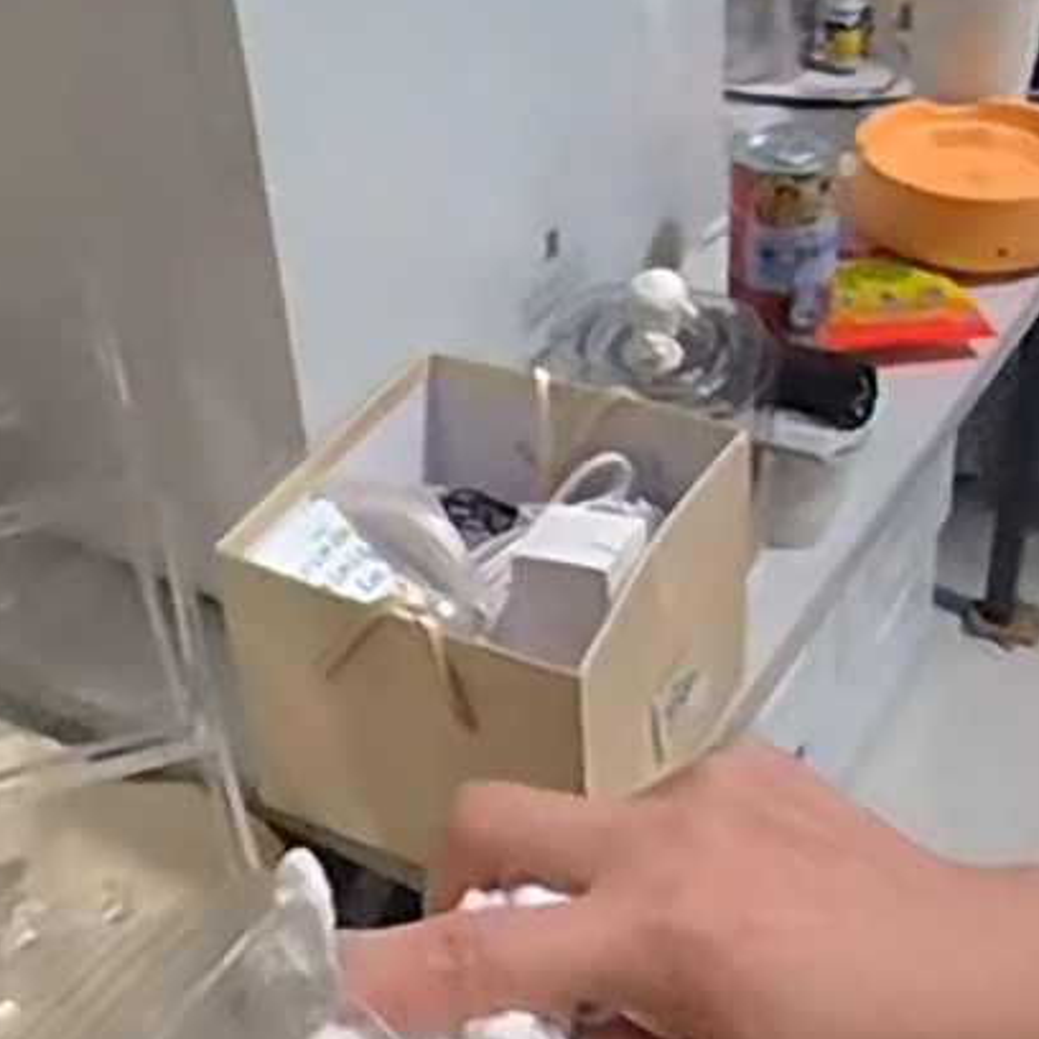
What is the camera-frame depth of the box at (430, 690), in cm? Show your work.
Edges: (215, 596), (749, 596)
Physical size parallel to the image plane ~ 19.0 cm
Size in pixels = 749 - 215 = 534 px
Focal length ~ 1590 px
Distance = focal length * physical size / size in pixels = 1590 * 19.0 / 534 = 56.6 cm
